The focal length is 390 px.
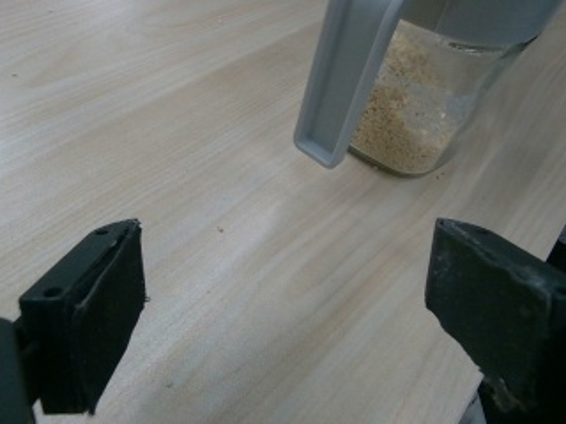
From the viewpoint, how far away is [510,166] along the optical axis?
8.09 inches

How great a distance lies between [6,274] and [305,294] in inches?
4.29

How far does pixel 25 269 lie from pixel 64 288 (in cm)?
9.0

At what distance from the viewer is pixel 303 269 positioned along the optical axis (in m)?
0.15

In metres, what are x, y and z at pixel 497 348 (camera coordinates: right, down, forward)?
(0.040, 0.025, 0.074)

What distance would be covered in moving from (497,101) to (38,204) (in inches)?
10.07

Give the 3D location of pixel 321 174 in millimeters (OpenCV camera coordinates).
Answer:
(17, -18, 183)

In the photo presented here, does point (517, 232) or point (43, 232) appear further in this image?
point (517, 232)

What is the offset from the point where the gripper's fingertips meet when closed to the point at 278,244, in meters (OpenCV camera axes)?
(-0.003, 0.006, 0.042)

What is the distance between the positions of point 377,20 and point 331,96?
0.03 m

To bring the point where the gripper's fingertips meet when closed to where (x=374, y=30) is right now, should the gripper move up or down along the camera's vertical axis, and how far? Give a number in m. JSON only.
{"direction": "up", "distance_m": 0.062}

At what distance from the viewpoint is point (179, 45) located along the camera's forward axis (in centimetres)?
23.3

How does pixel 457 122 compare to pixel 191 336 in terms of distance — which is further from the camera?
pixel 457 122

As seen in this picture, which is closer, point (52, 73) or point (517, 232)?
point (517, 232)

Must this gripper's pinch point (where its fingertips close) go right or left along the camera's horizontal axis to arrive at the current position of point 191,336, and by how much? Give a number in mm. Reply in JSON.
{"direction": "left", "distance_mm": 32}

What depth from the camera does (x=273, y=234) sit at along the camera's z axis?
0.520 feet

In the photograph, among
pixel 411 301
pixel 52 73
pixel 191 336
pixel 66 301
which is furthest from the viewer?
pixel 52 73

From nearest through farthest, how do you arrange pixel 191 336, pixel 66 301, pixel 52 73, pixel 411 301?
pixel 66 301 < pixel 191 336 < pixel 411 301 < pixel 52 73

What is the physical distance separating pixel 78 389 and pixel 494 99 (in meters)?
0.26

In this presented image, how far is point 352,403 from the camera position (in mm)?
124

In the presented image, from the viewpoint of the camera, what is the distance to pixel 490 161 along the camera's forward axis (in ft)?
0.68

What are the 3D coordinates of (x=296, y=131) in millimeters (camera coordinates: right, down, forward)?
(5, -32, 154)

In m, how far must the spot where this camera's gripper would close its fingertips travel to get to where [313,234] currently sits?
0.05

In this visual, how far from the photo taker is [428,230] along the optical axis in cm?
17.2

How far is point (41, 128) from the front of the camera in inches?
6.91

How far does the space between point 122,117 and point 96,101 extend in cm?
1.9

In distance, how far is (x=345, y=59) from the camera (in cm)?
12.8
